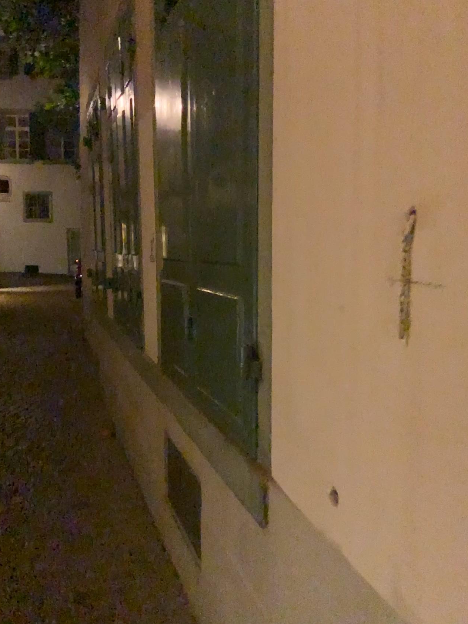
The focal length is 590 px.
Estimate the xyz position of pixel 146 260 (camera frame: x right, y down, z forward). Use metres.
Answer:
(-0.43, -0.25, 2.93)

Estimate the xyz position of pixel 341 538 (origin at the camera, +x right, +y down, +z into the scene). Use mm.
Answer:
(220, 464, 1216)

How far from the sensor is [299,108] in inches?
53.2

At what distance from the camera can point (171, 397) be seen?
276 cm

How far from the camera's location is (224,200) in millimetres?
1931

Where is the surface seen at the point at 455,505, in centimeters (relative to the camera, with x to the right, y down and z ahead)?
(32, 28, 85)

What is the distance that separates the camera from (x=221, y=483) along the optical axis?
2.02 metres

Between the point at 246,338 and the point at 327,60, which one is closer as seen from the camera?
the point at 327,60

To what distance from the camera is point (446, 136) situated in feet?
2.75

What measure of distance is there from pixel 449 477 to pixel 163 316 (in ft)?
7.11

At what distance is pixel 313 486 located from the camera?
1338 mm

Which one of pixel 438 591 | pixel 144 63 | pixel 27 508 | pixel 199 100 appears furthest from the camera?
pixel 27 508

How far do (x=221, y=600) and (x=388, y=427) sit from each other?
1.37m

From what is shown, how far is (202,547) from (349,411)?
1.42 meters

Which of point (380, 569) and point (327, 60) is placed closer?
point (380, 569)

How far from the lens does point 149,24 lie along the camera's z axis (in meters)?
2.93

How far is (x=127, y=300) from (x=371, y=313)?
3.61m

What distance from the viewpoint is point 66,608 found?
248cm

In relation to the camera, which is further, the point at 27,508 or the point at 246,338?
the point at 27,508

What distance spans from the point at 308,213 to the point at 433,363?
0.54m

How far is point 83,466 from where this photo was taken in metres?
4.00

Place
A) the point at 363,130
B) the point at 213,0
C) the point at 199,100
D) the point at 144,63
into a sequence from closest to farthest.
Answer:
the point at 363,130 < the point at 213,0 < the point at 199,100 < the point at 144,63

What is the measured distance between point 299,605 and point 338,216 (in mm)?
928
